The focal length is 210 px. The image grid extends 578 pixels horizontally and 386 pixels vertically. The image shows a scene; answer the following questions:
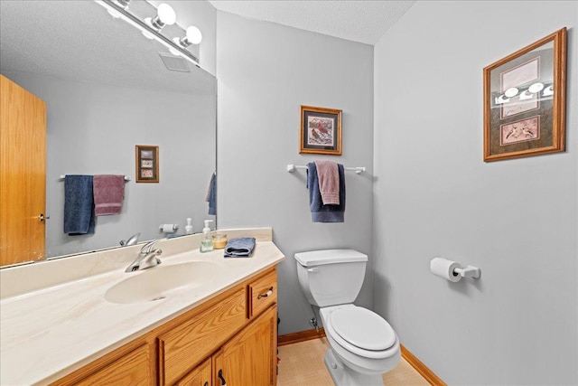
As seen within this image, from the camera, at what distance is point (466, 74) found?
1.08 meters

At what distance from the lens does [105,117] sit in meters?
0.97

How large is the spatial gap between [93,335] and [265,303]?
2.20 ft

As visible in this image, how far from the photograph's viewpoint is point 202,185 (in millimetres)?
1353

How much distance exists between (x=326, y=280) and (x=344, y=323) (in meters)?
0.28

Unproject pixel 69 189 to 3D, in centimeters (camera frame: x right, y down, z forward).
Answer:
(-94, -2, 89)

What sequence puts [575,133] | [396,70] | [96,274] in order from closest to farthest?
1. [575,133]
2. [96,274]
3. [396,70]

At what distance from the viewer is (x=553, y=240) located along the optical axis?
0.78 m

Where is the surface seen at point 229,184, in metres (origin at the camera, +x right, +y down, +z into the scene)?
(-0.42, -0.06, 1.47)

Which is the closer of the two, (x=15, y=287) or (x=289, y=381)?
(x=15, y=287)

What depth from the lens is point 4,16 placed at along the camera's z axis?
74cm

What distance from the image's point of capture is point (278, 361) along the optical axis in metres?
1.43

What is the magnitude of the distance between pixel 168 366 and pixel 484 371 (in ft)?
4.57

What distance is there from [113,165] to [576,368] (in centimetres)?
202

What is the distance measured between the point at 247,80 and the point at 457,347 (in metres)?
2.08

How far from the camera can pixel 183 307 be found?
0.63 meters

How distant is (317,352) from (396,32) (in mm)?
2406

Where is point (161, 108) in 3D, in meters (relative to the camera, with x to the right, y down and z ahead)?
(-0.72, -0.48, 1.16)

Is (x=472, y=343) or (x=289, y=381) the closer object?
(x=472, y=343)

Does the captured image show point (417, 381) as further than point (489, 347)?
Yes

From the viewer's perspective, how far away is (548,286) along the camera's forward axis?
795 mm

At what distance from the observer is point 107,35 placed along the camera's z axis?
0.99 metres

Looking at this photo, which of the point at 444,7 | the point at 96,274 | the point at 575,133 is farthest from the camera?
the point at 444,7
